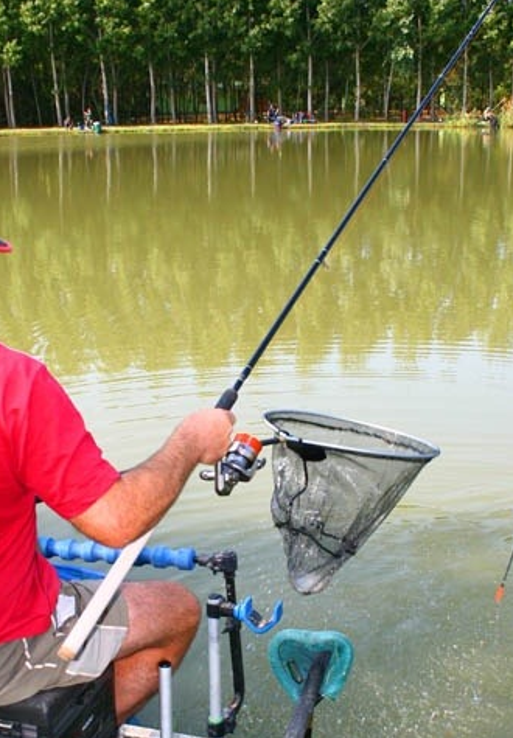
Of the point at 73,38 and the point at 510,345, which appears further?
the point at 73,38

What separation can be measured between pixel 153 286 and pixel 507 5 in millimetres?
40631

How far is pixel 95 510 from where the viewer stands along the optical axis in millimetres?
1792

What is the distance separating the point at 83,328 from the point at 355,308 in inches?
95.9

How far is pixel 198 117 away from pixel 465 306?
154ft

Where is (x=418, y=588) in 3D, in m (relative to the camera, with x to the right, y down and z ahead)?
(0.69, 0.93, 4.25)

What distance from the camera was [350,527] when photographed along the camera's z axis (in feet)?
9.60

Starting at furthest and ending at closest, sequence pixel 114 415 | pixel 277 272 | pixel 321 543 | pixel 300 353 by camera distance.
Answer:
pixel 277 272 > pixel 300 353 > pixel 114 415 > pixel 321 543

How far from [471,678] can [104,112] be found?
161 ft

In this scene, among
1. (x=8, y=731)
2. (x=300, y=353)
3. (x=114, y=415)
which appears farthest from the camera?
(x=300, y=353)

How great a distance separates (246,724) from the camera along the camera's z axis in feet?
11.0

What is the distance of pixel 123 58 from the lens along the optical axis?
49.7 meters

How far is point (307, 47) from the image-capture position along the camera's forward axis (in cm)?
4971

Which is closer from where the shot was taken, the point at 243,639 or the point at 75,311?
the point at 243,639

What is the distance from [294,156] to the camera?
2697 cm

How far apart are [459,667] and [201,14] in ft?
158

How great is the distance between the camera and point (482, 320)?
888 cm

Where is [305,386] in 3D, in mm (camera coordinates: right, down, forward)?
(346, 124, 7200)

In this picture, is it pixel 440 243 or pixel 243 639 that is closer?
pixel 243 639

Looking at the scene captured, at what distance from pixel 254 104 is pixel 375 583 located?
50.5 meters

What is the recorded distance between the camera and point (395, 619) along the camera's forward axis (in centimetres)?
401

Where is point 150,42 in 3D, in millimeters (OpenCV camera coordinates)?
(-4995, -15213, 48344)

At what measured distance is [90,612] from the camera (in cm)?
195
